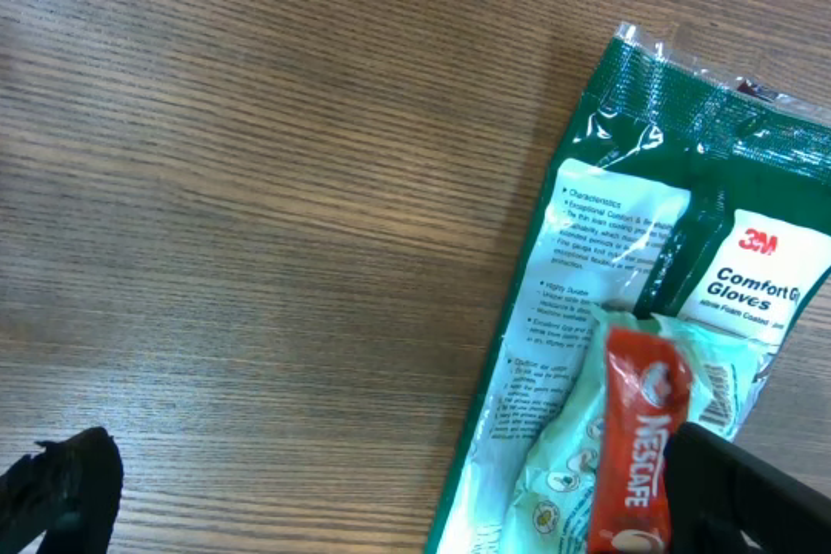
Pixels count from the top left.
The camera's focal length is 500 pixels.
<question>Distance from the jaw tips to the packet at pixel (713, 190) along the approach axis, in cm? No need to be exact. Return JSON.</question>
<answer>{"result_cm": 11}</answer>
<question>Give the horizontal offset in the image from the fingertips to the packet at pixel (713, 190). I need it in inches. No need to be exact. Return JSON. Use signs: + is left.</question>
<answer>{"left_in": -5}</answer>
